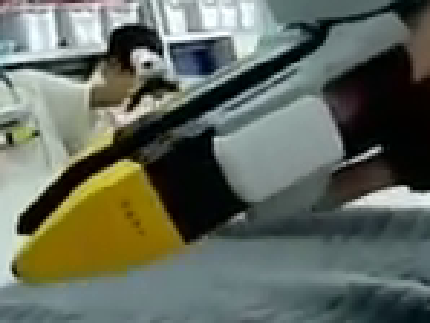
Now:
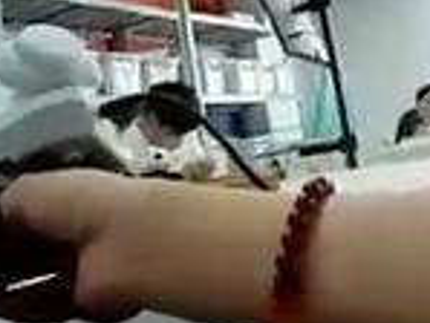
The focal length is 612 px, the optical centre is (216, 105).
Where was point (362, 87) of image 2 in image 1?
hidden
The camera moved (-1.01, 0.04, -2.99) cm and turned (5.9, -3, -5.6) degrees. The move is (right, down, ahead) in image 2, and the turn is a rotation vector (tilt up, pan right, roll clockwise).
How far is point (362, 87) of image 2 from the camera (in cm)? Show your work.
Match in image 1: hidden, so can't triangulate
Depth ≈ 616.2 cm
